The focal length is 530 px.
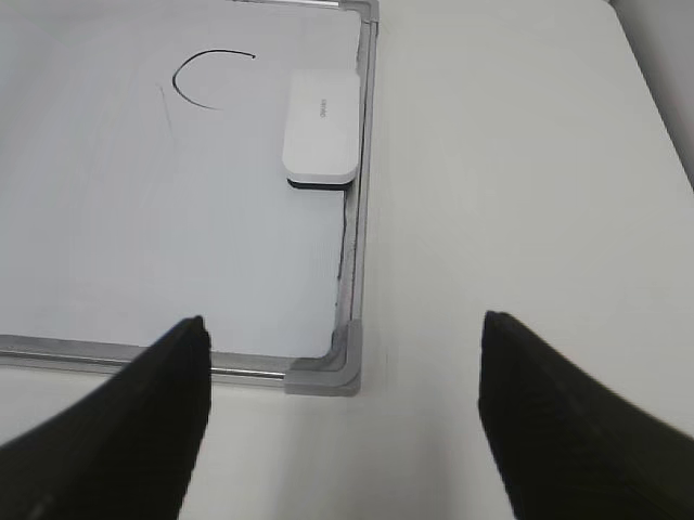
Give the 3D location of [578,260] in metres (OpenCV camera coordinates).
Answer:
(0.171, 0.015, 0.400)

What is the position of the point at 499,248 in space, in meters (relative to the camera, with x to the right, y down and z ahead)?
(0.114, 0.006, 0.404)

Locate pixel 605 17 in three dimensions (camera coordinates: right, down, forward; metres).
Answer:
(0.291, -0.253, 0.611)

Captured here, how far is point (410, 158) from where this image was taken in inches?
18.10

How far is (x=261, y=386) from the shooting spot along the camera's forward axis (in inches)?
12.98

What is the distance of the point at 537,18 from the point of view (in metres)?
0.603

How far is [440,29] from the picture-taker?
1.910 ft

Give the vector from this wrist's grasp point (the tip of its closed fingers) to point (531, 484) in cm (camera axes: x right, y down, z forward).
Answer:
(3.4, 1.8, -2.5)

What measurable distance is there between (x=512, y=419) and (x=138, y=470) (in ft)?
0.221

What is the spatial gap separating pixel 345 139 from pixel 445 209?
102mm

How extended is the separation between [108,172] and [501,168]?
32.4 cm

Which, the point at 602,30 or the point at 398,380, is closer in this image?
the point at 398,380

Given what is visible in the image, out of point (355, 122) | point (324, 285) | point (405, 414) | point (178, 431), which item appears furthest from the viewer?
point (355, 122)

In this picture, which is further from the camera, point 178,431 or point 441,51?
point 441,51

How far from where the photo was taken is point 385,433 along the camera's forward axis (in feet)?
1.039

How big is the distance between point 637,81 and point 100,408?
59.3 cm

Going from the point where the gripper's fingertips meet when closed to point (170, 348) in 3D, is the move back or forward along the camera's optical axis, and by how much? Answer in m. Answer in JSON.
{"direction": "back", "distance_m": 0.023}

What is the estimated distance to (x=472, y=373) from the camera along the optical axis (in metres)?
0.342

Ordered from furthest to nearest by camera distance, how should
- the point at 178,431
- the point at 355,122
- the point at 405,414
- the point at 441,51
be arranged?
the point at 441,51 > the point at 355,122 > the point at 405,414 > the point at 178,431

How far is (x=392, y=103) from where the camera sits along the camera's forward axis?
0.503 meters

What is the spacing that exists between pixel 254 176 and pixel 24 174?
0.179 m

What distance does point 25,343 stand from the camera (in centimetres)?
33.6

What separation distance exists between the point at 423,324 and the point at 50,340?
0.240 meters

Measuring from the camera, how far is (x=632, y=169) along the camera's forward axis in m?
0.462

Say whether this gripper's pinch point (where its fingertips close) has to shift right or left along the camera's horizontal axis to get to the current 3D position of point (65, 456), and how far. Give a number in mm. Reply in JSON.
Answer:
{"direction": "left", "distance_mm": 35}

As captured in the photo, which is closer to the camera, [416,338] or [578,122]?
[416,338]

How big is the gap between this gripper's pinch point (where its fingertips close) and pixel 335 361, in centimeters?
21.4
